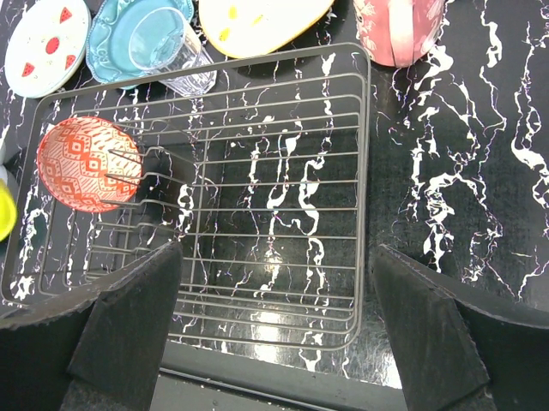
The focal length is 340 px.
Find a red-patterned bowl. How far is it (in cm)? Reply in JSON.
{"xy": [85, 162], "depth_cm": 39.7}
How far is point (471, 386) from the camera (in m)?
0.073
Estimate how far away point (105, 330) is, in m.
0.086
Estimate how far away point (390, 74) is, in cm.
38.3
